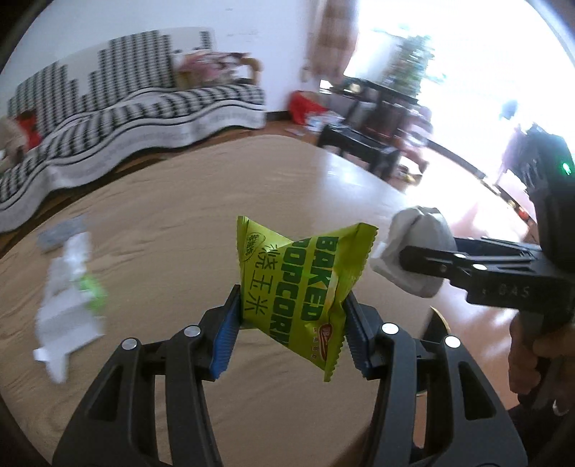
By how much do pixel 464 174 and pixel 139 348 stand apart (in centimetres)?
332.2

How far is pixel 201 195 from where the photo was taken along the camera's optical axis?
33.3 cm

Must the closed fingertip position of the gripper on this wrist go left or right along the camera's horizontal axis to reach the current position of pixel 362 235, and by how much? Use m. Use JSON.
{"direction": "right", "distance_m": 0.033}

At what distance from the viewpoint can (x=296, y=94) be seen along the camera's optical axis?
192.4 cm

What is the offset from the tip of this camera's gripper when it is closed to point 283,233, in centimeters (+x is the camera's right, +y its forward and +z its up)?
(-0.7, 16.6, 3.6)

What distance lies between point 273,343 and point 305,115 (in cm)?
223.5

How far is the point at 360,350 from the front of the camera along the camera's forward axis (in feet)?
0.233

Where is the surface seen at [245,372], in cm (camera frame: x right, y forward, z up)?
(-3.8, 16.7, -12.3)

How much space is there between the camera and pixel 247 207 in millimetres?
324

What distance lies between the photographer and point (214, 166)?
0.400 meters

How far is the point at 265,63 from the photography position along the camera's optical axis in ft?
4.962

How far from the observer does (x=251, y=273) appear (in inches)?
4.06

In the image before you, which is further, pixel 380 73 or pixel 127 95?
pixel 380 73

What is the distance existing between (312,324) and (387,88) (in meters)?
1.623

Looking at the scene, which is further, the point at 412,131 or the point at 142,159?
the point at 412,131

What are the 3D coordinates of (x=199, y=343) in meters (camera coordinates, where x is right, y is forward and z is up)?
(-0.032, 0.069, -0.040)

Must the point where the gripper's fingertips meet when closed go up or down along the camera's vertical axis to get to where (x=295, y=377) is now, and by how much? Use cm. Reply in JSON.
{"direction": "down", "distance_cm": 9.4}

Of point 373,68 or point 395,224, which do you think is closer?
point 395,224

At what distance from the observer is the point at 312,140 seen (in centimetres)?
175.2

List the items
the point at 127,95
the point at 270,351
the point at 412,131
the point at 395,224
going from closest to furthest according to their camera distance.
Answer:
1. the point at 395,224
2. the point at 270,351
3. the point at 127,95
4. the point at 412,131

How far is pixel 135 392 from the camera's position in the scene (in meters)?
0.042

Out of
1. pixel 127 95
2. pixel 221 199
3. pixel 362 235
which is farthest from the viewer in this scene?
pixel 127 95

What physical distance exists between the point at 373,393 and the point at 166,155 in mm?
975

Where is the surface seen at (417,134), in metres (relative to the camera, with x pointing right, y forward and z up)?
(1.100, 1.521, 0.849)

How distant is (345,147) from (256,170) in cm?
96.4

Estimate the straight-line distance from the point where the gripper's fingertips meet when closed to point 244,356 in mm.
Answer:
98

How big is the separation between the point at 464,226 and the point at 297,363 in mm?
1711
